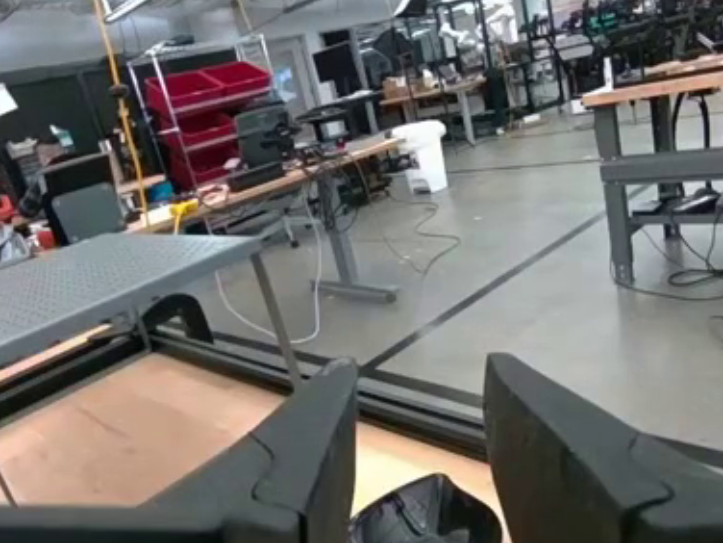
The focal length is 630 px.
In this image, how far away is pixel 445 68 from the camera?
5.106 meters

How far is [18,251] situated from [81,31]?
122.30 inches

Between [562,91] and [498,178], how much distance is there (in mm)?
1069

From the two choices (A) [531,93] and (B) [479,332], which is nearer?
(B) [479,332]

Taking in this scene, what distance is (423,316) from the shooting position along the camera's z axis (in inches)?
113.36

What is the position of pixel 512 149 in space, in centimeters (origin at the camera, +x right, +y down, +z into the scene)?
(128.5, -104.1, 531.1)

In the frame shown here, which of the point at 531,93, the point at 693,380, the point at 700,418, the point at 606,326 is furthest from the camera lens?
the point at 531,93

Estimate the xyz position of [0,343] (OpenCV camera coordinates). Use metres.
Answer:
(-0.221, 0.044, 0.375)

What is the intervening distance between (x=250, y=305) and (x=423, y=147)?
1.992 m

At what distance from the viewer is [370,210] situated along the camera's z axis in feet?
15.737

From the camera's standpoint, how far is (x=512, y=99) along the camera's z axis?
17.466ft

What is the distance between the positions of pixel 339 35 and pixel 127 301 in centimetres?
501.4

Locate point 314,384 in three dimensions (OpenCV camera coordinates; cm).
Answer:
(-0.7, 1.7, 9.2)

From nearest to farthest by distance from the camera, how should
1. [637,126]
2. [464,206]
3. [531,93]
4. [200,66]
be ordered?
[637,126] < [464,206] < [200,66] < [531,93]

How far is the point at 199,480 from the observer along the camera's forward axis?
0.206 feet

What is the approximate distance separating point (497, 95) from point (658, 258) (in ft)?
9.062

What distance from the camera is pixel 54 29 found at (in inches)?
174.01

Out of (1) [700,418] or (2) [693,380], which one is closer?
(1) [700,418]

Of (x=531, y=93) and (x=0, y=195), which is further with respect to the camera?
(x=531, y=93)

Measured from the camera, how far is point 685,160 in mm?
2385

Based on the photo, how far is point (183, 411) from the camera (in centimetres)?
58.5

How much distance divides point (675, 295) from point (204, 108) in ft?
11.769

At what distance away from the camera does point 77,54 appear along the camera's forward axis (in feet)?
14.770
